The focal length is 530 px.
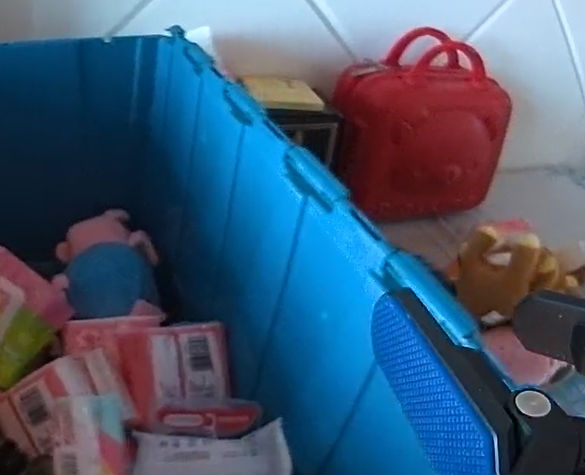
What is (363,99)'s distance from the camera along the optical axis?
726 mm

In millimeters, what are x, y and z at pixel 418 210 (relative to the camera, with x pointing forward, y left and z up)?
(838, -204, 38)

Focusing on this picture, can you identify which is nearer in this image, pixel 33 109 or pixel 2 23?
pixel 33 109

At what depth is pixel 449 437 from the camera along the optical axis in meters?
0.09

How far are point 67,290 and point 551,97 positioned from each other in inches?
40.85

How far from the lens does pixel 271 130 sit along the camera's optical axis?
1.208ft

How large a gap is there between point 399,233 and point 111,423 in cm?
61.1

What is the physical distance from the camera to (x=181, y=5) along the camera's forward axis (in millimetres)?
680

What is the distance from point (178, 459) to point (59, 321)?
0.18 m

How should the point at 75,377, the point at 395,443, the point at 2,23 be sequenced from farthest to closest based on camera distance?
the point at 2,23 > the point at 75,377 > the point at 395,443

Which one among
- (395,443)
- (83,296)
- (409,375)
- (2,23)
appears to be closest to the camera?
(409,375)

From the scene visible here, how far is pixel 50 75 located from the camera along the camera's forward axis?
0.52 metres

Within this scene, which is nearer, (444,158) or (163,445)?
(163,445)

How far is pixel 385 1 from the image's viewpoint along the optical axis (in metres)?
0.78

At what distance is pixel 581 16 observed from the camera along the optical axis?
0.95 m

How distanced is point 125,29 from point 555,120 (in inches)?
37.40

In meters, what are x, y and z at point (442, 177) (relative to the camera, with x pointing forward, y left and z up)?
(0.799, -0.235, 0.085)

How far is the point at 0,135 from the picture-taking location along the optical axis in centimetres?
52.2

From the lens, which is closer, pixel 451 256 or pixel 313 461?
pixel 313 461

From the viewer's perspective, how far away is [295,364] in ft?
1.18

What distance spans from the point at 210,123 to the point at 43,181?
257mm

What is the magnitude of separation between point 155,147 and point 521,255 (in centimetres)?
44.1

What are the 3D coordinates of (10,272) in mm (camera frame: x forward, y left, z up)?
(429, 250, -39)
